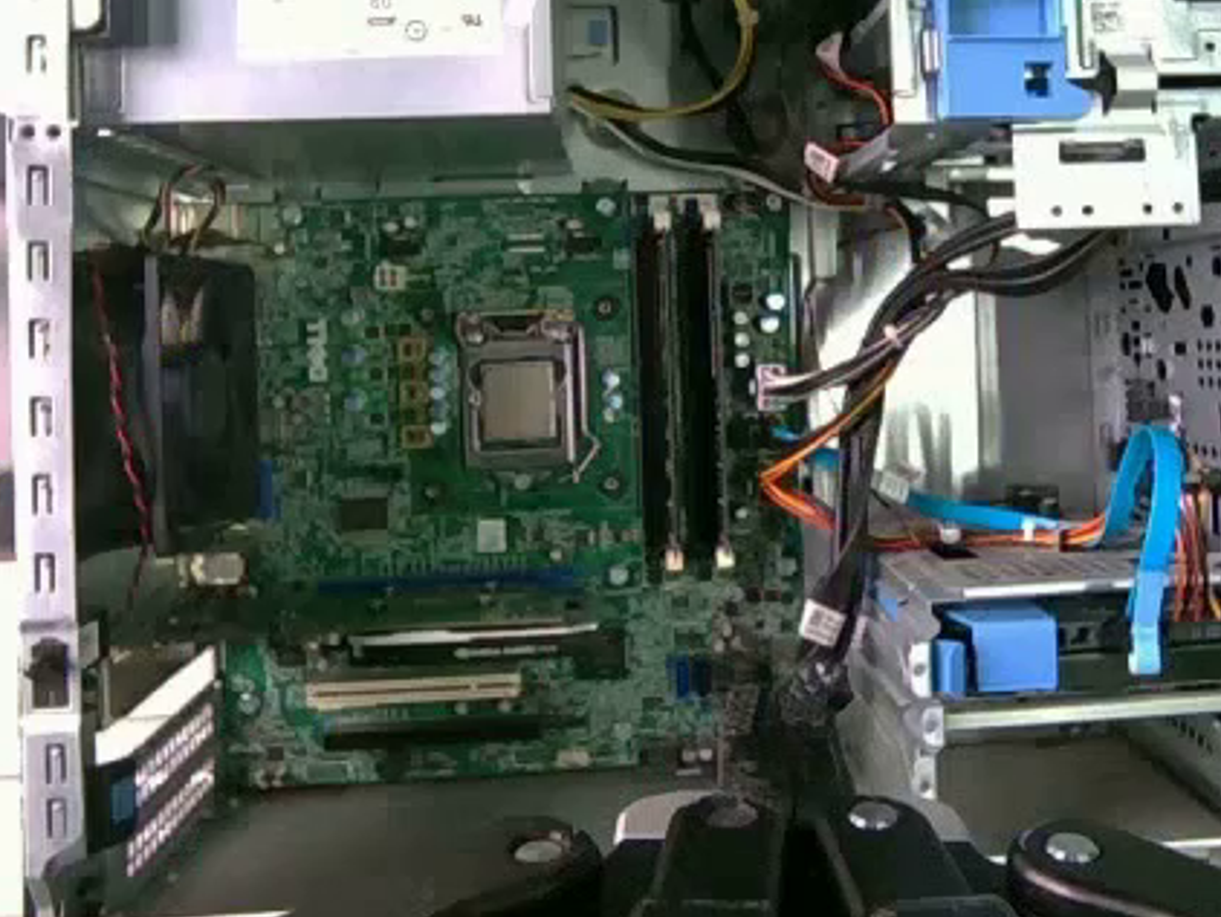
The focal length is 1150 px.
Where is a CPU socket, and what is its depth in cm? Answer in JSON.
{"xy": [522, 360], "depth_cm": 48.2}
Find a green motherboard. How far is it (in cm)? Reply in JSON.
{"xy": [528, 571], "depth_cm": 48.4}
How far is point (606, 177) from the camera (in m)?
0.495
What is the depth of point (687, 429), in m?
0.483
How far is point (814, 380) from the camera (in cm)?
44.8
